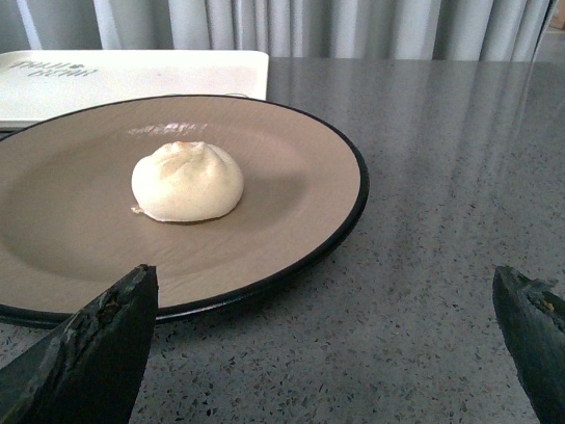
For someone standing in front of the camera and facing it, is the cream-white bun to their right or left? right
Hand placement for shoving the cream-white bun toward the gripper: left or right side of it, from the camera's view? left
